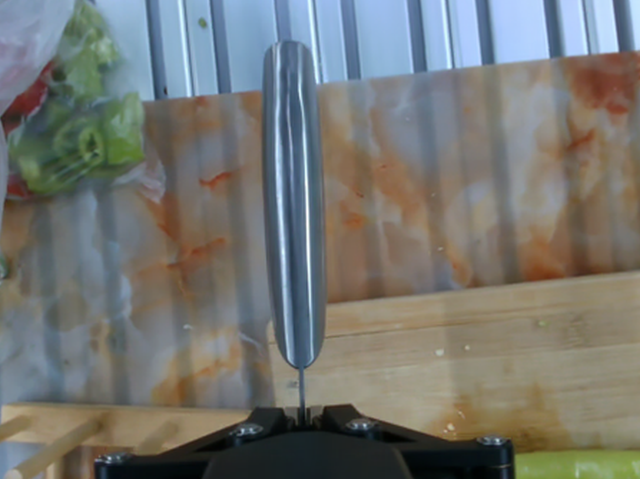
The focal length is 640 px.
Looking at this photo, what's the depth of point (x=241, y=305), in metres? Answer in JSON. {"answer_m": 0.394}
Could you tell me how far apart point (x=593, y=143) and point (x=149, y=339) really are, in metres? Answer in JSON. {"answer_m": 0.292}
Camera distance of point (x=149, y=339), in metres? Answer in JSON. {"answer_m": 0.397}
what's the gap in depth from point (x=36, y=35) to point (x=593, y=143)
(Unit: metres) Answer in JSON. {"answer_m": 0.078}
Q: distance between point (x=36, y=35) and point (x=425, y=12), in metres? Answer in JSON. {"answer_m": 0.222}
Checking: how far is point (x=241, y=305) from point (x=596, y=168), in metres? Answer in JSON. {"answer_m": 0.227}
Compute the depth of point (x=425, y=12) in camera coordinates. (Unit: metres) Answer in JSON. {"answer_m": 0.398}
